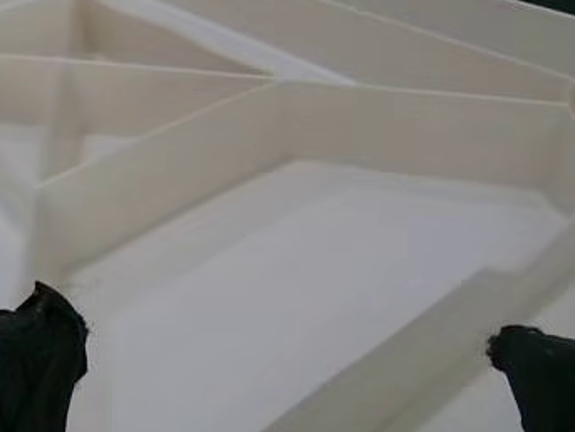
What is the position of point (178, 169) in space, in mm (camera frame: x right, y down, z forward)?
(-35, -14, 214)

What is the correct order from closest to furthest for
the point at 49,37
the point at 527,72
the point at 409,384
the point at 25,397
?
the point at 25,397
the point at 409,384
the point at 527,72
the point at 49,37

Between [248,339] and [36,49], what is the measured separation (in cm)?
22.1

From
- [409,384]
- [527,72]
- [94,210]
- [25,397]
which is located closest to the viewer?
[25,397]

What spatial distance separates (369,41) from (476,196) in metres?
0.11

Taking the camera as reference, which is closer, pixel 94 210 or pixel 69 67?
pixel 94 210

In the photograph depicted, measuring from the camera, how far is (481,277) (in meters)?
0.16

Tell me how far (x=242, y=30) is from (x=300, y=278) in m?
0.19

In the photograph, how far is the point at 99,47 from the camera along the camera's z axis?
0.33m

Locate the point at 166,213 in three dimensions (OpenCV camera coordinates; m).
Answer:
(-0.039, -0.001, 0.212)

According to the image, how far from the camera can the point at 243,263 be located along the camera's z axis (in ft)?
0.65

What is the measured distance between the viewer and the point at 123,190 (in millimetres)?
204

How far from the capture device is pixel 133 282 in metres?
0.19

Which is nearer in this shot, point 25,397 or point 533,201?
point 25,397

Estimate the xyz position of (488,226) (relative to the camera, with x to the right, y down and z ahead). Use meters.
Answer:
(0.059, 0.003, 0.206)

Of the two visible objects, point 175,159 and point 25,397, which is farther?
point 175,159

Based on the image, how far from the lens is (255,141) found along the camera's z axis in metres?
0.23

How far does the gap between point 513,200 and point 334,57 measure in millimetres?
120

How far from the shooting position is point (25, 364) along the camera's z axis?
0.08 metres

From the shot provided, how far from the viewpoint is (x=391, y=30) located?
29.0 centimetres

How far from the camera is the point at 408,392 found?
14.6cm

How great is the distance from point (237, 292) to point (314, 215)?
41 millimetres

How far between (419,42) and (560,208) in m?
0.10
